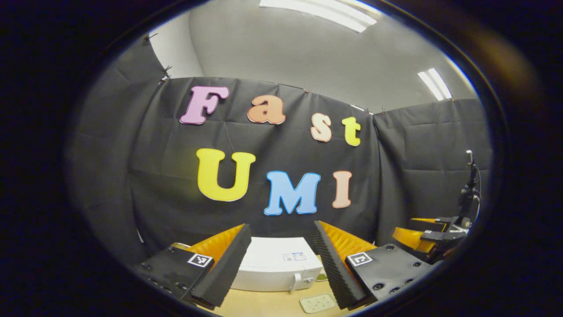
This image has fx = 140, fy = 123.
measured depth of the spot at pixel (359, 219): 95 cm
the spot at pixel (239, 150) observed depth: 84 cm
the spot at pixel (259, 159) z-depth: 87 cm
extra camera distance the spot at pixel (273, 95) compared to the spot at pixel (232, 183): 22 cm
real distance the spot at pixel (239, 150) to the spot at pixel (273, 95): 58 cm
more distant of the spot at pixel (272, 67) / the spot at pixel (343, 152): the spot at pixel (272, 67)
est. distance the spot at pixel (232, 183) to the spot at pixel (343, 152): 87 cm
